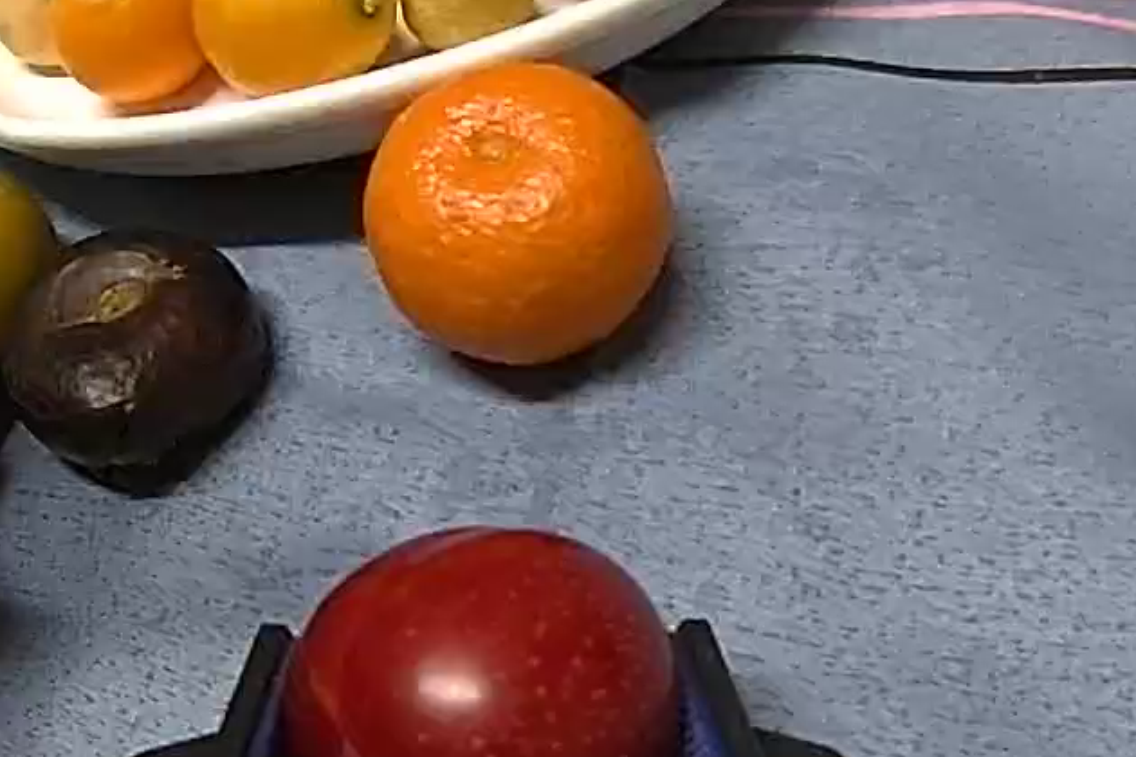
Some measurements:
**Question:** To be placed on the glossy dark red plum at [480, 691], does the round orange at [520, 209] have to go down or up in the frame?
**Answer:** down

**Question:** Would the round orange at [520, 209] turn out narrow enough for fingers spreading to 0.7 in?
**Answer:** no

